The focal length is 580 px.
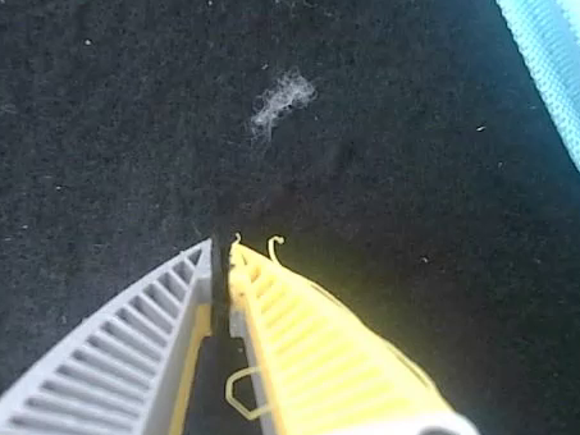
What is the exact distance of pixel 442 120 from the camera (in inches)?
5.78

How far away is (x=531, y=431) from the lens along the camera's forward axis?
0.480 ft

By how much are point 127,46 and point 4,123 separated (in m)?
0.037

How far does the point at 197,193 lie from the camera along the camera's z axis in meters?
0.147

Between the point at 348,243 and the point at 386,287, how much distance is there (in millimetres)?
14

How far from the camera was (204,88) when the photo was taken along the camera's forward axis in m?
0.148

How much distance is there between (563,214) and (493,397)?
4.8 centimetres

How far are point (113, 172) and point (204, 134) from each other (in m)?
0.025

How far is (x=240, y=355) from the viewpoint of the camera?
0.146 metres

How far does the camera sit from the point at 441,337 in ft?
0.480

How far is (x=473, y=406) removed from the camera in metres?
0.146

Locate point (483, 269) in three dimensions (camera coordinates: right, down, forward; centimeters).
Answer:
(4.8, 1.3, 14.6)

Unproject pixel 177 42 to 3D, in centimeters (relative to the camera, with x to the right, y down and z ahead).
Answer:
(-2.9, -4.5, 14.8)

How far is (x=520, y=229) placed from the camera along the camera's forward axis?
5.77 inches

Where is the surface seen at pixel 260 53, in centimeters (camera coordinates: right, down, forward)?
(-0.8, -4.3, 14.8)

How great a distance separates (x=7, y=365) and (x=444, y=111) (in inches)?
4.98

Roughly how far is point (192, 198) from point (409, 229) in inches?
2.16

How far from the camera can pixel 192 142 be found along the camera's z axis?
148mm
